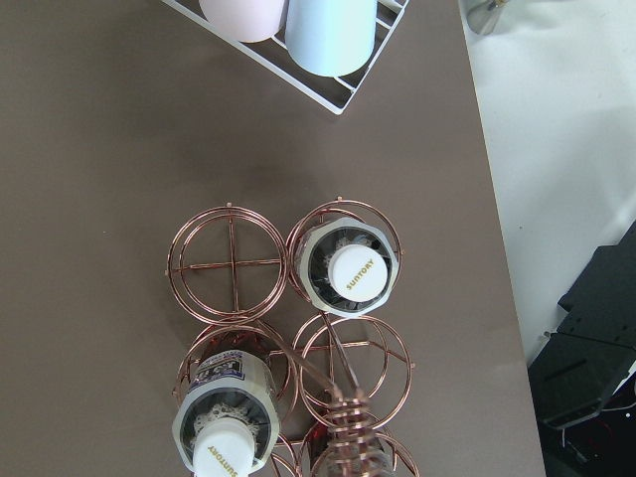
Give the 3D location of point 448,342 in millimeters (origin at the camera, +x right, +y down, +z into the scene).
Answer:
(134, 104, 476)

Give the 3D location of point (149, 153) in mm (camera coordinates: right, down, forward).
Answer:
(-162, -84, 443)

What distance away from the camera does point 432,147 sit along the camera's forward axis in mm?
485

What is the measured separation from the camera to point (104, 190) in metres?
0.435

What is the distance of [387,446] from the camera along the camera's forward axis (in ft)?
1.516

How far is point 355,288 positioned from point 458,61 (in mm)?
355

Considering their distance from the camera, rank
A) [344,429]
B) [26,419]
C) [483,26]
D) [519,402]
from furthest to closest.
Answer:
[483,26]
[519,402]
[26,419]
[344,429]

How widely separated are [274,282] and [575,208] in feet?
1.401

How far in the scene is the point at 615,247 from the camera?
1.945ft

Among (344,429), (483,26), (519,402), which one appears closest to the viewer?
(344,429)

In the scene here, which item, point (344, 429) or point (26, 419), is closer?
point (344, 429)

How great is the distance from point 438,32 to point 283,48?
0.169 m

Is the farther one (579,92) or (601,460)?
(579,92)

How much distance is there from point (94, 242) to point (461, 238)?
36.2cm

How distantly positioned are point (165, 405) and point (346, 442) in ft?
1.077

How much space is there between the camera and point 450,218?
1.588ft

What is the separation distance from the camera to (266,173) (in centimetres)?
45.9

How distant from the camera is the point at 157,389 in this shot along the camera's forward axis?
43.3cm

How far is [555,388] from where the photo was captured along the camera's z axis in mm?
502

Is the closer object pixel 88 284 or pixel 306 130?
pixel 88 284

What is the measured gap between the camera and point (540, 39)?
62.3 cm

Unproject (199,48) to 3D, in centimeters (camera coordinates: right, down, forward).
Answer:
(-11.7, -19.0, 45.5)

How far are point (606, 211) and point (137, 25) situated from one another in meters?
0.614
